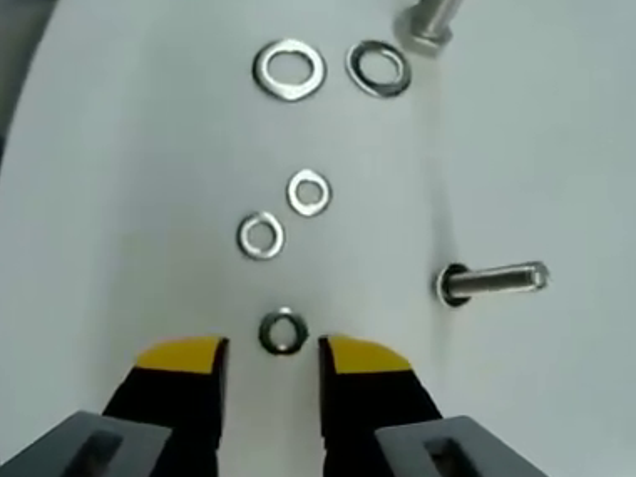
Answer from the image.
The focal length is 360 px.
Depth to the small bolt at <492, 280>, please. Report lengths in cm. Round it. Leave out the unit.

11

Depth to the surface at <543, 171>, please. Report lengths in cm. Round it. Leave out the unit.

17

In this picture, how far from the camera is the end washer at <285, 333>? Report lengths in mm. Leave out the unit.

136

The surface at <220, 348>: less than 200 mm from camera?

Yes

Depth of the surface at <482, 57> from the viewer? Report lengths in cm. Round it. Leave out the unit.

18

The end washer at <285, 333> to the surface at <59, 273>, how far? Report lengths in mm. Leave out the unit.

100

